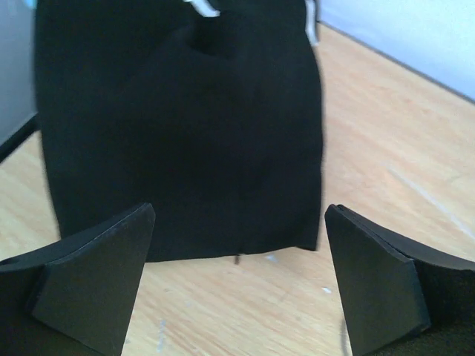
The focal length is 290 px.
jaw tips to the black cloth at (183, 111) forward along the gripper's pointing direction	10.9 cm
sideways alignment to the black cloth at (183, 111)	3.7 cm left
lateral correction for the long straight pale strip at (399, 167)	22.1 cm right
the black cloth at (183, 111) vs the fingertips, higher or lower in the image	higher
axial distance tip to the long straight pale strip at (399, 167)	17.4 cm
